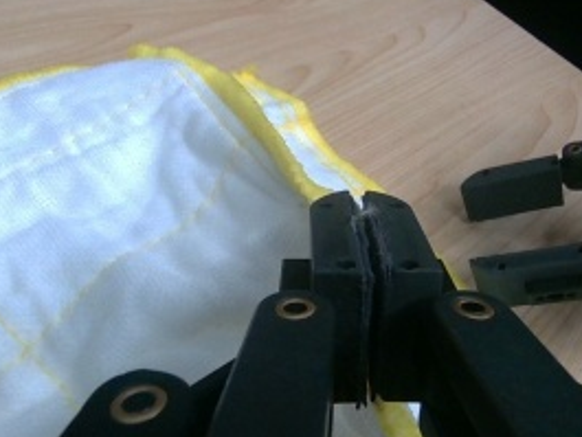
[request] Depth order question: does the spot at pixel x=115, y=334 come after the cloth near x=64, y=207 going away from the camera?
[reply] no
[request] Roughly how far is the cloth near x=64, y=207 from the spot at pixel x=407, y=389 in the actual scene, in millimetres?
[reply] 128 mm
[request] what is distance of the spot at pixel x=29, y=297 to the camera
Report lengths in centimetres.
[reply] 13 cm
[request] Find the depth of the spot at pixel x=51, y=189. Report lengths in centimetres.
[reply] 16 cm
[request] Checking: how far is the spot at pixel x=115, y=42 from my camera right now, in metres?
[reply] 0.23 m
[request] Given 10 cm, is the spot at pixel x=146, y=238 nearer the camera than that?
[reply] no
